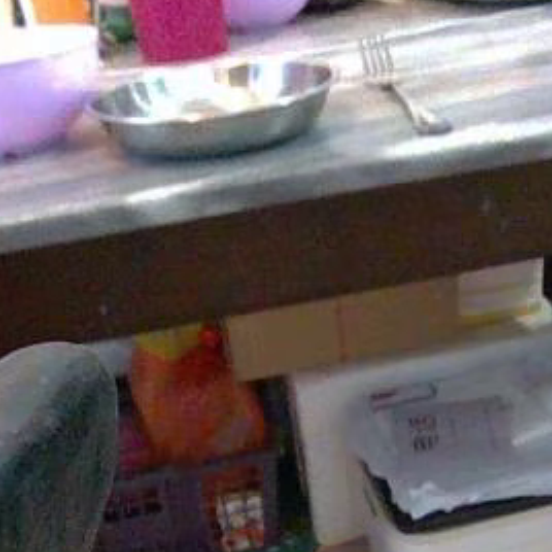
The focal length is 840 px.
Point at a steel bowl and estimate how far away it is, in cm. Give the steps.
Position in the image: (239, 120)
Endpoints: (98, 120), (324, 98)
Size in pixels = sqrt((324 - 98)^2 + (120 - 98)^2) = 227 px
Physical size ≈ 13.2 cm
Distance from the camera = focal length * physical size / size in pixels = 840 * 13.2 / 227 = 48.8 cm
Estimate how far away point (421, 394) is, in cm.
107.2
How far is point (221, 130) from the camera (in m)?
0.469
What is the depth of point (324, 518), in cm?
119.0
